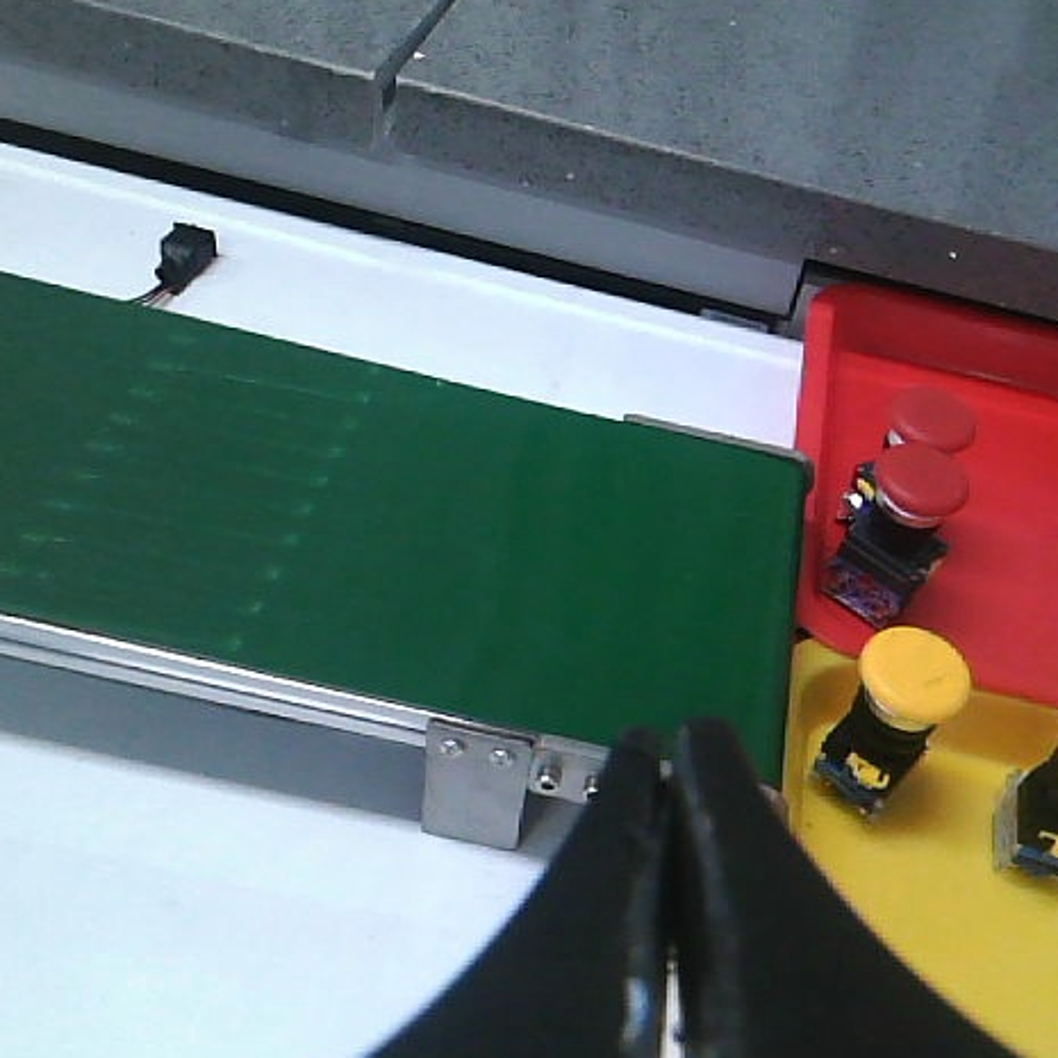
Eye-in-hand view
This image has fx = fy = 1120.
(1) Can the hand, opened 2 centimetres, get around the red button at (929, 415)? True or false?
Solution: false
